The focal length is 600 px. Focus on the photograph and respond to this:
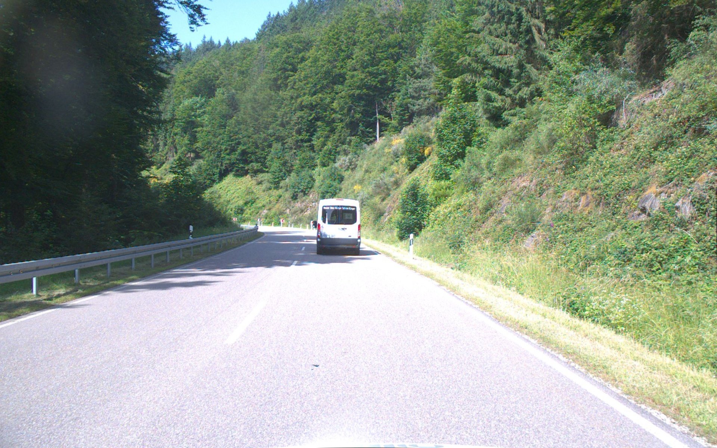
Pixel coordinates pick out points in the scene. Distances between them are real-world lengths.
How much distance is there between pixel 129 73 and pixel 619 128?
18.4 meters

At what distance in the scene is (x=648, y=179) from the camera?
58.2 ft

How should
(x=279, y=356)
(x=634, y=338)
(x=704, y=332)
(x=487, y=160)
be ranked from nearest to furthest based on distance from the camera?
(x=279, y=356)
(x=704, y=332)
(x=634, y=338)
(x=487, y=160)

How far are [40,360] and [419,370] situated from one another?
4240mm

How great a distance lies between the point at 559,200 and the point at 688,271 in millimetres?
11367

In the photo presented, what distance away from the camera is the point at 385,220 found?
5746 cm

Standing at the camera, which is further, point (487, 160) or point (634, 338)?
point (487, 160)

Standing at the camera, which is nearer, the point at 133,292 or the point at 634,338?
the point at 634,338

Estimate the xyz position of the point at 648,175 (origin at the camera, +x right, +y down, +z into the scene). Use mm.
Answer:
(8425, -1274, 17880)

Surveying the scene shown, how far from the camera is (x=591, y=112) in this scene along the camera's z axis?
82.4ft

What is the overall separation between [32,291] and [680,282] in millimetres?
12127

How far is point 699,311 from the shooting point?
8274 millimetres

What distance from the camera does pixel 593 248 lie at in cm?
1621

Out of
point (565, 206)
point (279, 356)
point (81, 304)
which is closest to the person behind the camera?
point (279, 356)

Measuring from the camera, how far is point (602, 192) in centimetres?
1998

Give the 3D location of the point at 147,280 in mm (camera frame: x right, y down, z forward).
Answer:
(-5739, 1512, 15946)

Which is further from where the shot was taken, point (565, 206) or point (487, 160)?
point (487, 160)

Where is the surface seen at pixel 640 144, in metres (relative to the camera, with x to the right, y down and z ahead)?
(10.17, -2.68, 22.21)

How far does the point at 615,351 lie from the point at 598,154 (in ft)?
56.6

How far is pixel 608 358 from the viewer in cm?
687

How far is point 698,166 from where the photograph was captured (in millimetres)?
15706

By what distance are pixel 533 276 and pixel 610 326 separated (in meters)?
6.23

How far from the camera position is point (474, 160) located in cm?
3961
